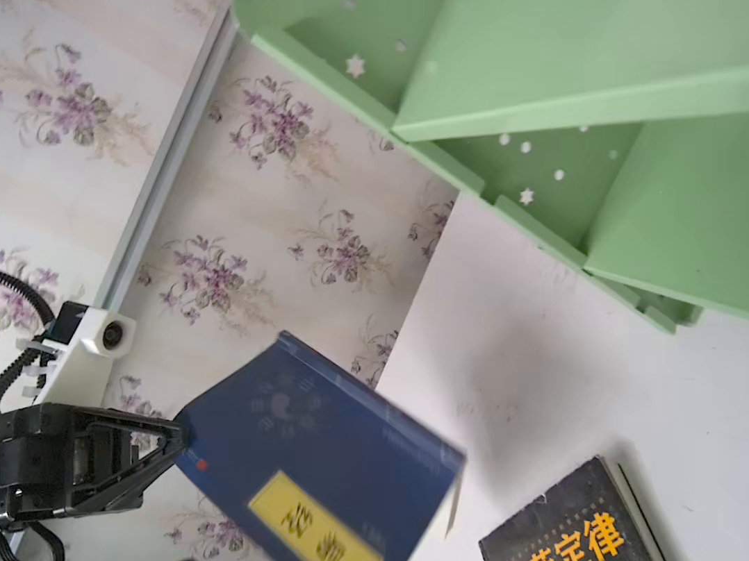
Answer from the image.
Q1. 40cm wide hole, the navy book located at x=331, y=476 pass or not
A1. yes

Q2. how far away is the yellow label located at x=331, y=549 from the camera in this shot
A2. 29.8cm

